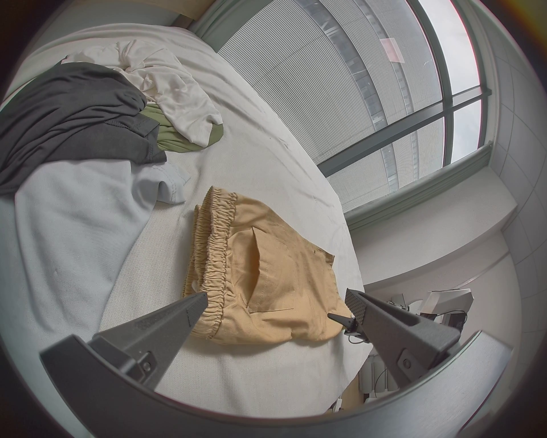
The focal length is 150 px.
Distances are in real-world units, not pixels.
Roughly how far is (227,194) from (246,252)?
72 millimetres

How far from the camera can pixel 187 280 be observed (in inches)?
5.23

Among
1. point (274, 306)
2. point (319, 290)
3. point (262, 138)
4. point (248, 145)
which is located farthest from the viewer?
point (262, 138)

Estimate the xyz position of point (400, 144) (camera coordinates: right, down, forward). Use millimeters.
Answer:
(1260, -740, 1073)

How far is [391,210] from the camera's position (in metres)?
1.56

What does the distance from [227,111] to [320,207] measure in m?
0.56

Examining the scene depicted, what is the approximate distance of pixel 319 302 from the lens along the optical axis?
0.32 m

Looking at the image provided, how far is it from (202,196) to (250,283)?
0.463ft

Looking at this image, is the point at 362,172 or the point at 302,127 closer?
the point at 302,127

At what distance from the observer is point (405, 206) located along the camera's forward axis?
1.49m

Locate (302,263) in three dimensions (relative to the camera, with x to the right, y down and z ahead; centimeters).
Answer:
(6.6, 9.7, 31.4)

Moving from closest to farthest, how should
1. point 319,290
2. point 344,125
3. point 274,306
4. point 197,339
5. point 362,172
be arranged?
point 197,339 → point 274,306 → point 319,290 → point 344,125 → point 362,172

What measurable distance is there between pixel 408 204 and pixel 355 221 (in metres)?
0.75

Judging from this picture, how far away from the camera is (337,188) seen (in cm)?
149.0

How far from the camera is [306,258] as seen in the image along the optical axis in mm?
330

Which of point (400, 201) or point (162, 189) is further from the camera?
point (400, 201)

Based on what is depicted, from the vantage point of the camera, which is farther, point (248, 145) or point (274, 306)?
point (248, 145)

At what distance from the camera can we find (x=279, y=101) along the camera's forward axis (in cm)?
94.3

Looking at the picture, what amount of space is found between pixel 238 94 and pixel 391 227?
7.046ft

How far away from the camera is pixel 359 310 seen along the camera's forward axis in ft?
0.24

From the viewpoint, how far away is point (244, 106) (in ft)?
1.56

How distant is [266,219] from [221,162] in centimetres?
15.1

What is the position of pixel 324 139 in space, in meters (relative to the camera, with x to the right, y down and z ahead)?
(0.467, -0.717, 1.198)
